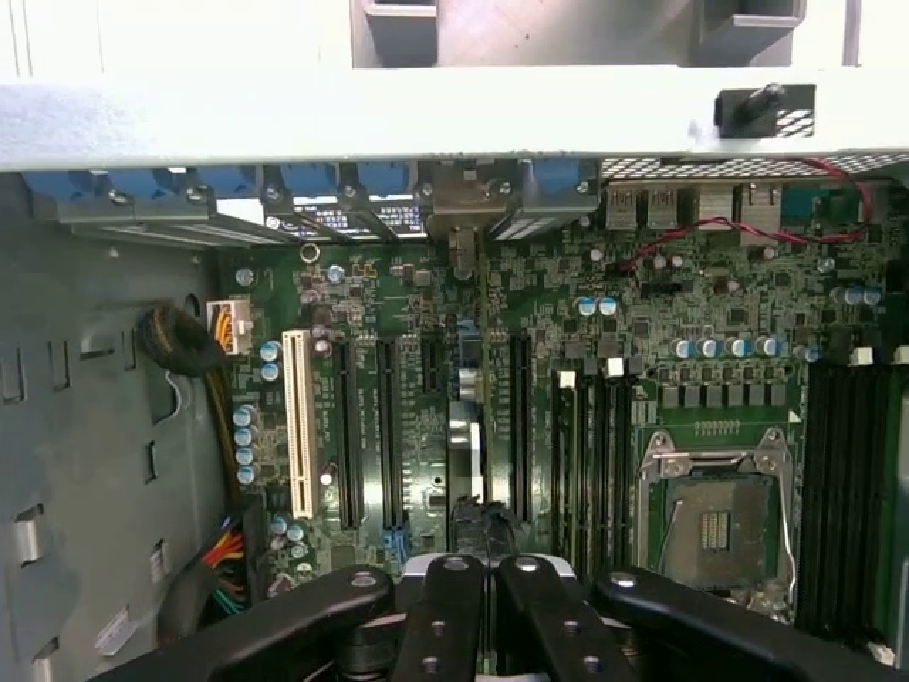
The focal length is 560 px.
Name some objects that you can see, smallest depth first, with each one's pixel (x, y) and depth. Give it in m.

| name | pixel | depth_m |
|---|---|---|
| black cable bundle | [169, 336] | 0.197 |
| red wire | [629, 263] | 0.241 |
| black memory slot | [568, 395] | 0.242 |
| white PCI slot | [296, 343] | 0.247 |
| black memory slot | [387, 350] | 0.256 |
| black memory slot | [520, 347] | 0.256 |
| black memory slot | [432, 347] | 0.256 |
| black memory slot | [624, 391] | 0.262 |
| black memory slot | [347, 405] | 0.263 |
| black memory slot | [557, 408] | 0.263 |
| black memory slot | [601, 431] | 0.265 |
| green motherboard | [651, 411] | 0.267 |
| black memory slot | [578, 465] | 0.268 |
| black memory slot | [612, 463] | 0.269 |

